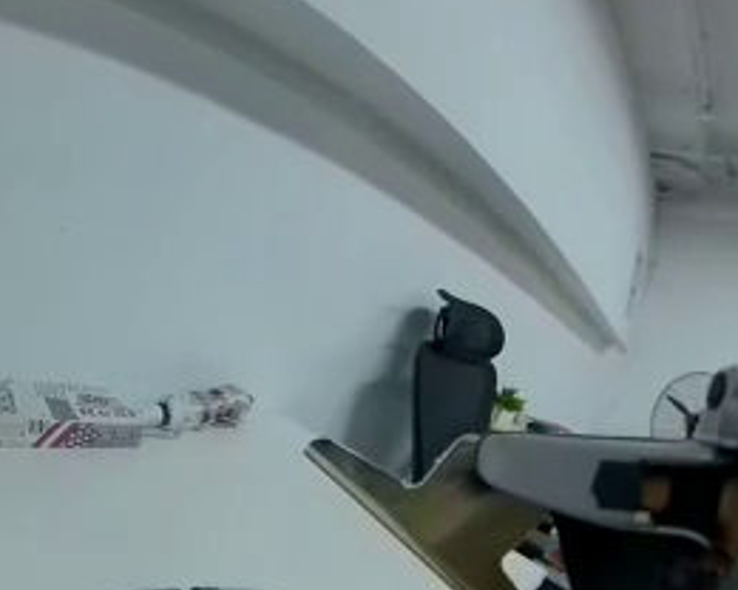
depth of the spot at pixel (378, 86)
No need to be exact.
The camera is 919 millimeters from the spot at pixel (378, 86).
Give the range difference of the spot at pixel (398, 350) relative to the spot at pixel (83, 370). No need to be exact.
The spot at pixel (398, 350) is farther by 721 millimeters.
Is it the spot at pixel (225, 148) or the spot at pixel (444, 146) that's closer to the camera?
The nearer one is the spot at pixel (225, 148).
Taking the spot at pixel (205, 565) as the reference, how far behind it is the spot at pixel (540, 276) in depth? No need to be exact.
Estimated 1860 millimeters.
